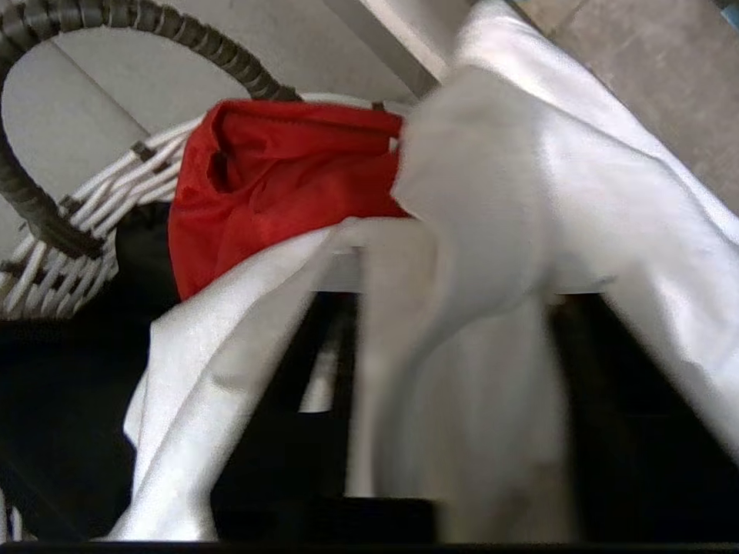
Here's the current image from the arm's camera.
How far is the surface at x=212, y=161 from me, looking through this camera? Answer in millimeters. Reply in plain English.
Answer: About 210 mm from the camera.
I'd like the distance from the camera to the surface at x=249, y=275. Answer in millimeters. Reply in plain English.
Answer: Close to 169 mm.
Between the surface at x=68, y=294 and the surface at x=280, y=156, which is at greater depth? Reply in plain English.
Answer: The surface at x=68, y=294 is further away.
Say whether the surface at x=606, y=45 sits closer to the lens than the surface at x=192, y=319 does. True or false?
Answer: false
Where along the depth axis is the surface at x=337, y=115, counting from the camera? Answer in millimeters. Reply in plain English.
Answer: It's roughly 202 mm from the lens.
